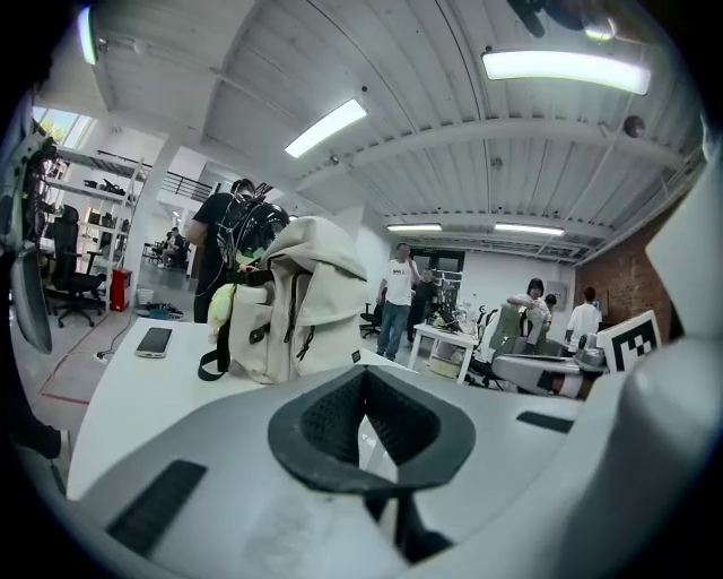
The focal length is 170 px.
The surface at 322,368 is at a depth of one foot.
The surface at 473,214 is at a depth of ten feet.
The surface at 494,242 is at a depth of twelve feet.
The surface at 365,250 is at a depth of thirteen feet.
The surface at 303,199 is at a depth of eleven feet.
